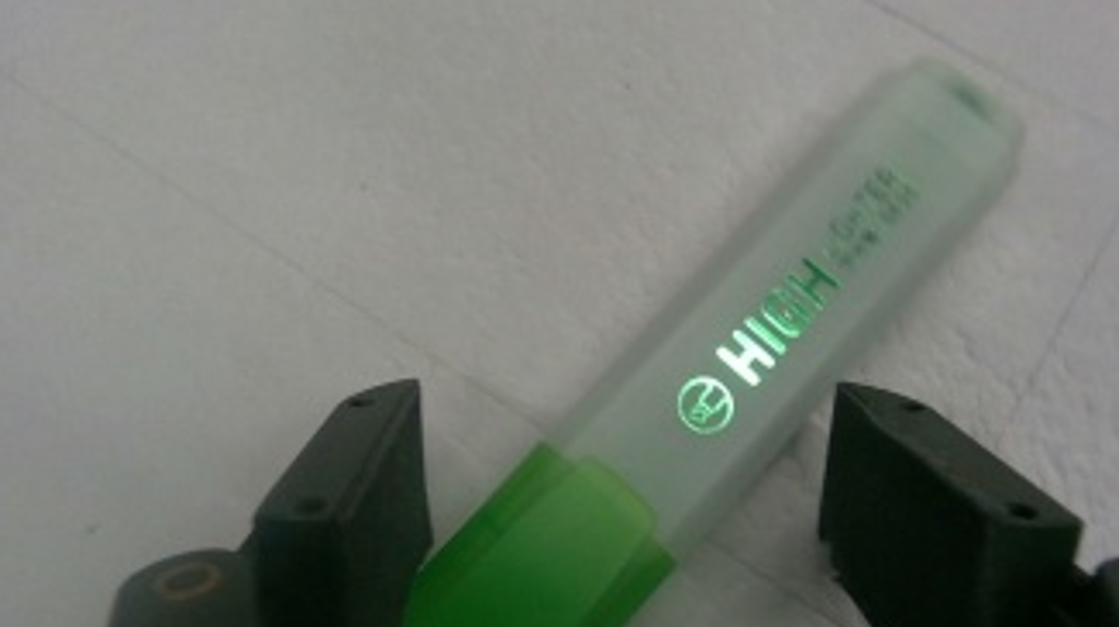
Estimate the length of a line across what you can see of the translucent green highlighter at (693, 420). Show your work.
True size ≈ 2.3 cm
Edges: (624, 358), (755, 475)
Size in the image = √((755 − 624)² + (475 − 358)²) = 176 px
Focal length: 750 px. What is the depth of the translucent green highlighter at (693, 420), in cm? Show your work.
Depth = focal length × true size ÷ size in the image = 750 × 2.3 ÷ 176 = 9.8 cm
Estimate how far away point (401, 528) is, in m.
0.08
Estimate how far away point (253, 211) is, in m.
0.12
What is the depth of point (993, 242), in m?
0.12
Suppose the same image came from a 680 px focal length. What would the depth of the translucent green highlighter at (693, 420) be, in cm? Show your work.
Depth = focal length × true size ÷ size in the image = 680 × 2.3 ÷ 176 = 8.9 cm
